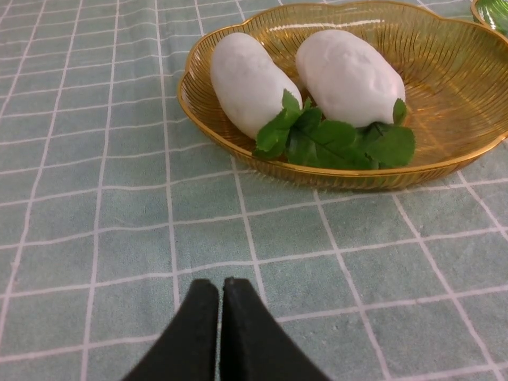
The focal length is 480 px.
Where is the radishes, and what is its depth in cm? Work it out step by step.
Pixel: (250, 83)
Edges: (220, 106), (274, 63)
Size in pixels = sqrt((274 - 220)**2 + (106 - 63)**2) = 69 px
Actual size ~ 4.8 cm
Distance from the camera = focal length * actual size / size in pixels = 480 * 4.8 / 69 = 33.4 cm
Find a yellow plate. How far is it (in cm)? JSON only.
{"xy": [468, 99], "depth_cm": 36.8}
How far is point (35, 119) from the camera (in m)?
0.417
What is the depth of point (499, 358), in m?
0.223
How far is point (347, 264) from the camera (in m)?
0.271
